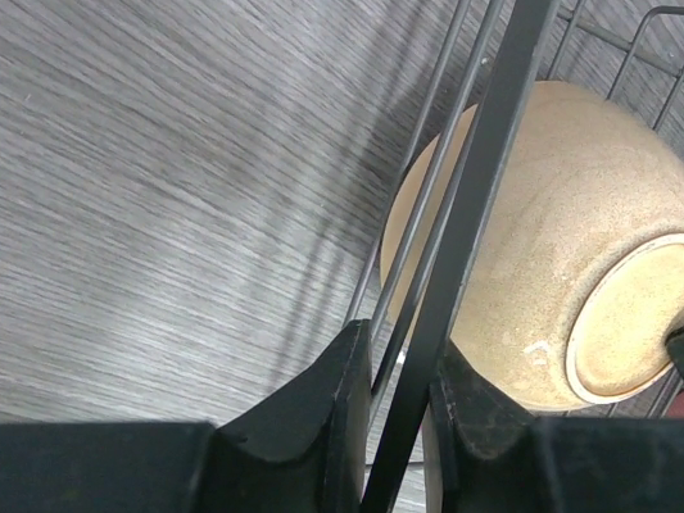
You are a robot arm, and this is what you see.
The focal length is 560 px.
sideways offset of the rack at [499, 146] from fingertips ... Right 2 centimetres
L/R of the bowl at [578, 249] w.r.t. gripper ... Right
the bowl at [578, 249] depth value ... 15 centimetres
